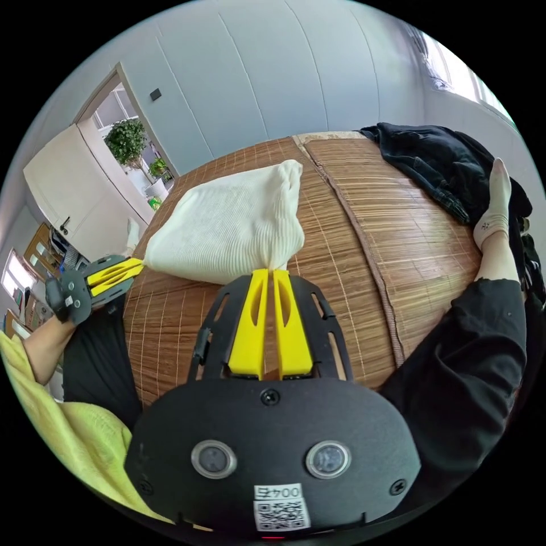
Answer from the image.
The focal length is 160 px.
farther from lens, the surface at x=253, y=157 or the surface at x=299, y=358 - The surface at x=253, y=157.
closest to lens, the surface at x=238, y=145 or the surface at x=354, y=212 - The surface at x=354, y=212.
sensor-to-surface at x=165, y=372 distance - 25.4 centimetres.
